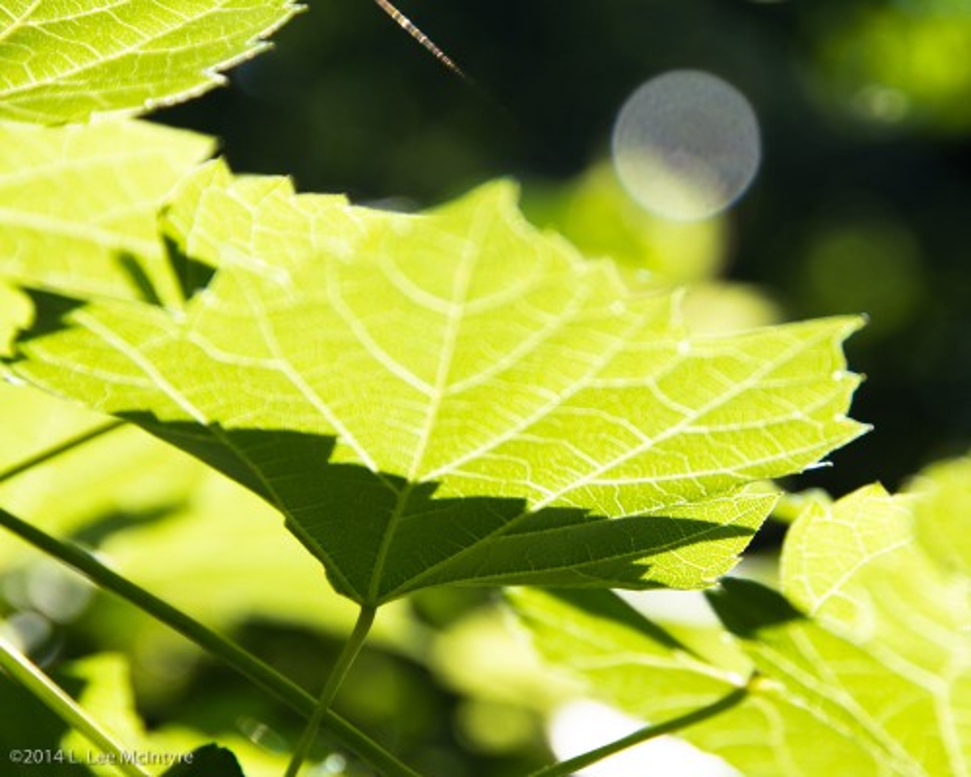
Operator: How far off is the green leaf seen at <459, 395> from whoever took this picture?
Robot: That's 260 mm.
